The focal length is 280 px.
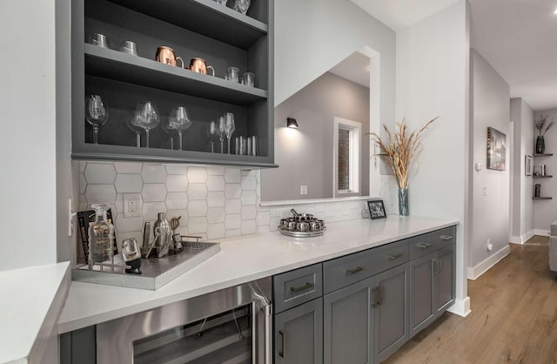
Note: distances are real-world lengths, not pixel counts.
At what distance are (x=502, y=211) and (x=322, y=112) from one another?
10.9 ft

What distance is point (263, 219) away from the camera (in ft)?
6.38

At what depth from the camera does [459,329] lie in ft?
7.57

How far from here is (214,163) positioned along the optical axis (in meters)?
1.38

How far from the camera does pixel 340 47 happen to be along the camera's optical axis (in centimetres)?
250

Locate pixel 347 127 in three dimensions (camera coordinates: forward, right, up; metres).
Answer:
(4.68, 1.17, 0.92)

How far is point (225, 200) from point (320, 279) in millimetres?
759

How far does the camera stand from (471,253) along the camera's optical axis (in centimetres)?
337

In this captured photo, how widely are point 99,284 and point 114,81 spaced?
96 centimetres

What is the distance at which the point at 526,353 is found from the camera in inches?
78.9

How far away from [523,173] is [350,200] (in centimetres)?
508

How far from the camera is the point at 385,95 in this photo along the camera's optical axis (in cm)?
293

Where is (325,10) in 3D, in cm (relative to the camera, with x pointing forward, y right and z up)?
(237, 41, 148)

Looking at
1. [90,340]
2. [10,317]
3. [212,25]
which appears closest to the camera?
[10,317]

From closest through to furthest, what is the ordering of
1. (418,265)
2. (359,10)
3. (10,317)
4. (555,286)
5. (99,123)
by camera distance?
(10,317) → (99,123) → (418,265) → (359,10) → (555,286)

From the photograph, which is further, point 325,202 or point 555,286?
point 555,286

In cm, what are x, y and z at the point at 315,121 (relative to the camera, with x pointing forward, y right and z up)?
(406, 54, 89)

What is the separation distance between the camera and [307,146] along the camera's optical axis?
3.96m

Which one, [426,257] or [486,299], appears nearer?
[426,257]

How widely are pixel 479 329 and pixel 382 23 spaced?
9.83 feet

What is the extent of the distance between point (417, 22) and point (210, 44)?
2.38 m

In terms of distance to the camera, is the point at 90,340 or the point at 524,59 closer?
the point at 90,340

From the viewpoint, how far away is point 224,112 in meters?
1.73
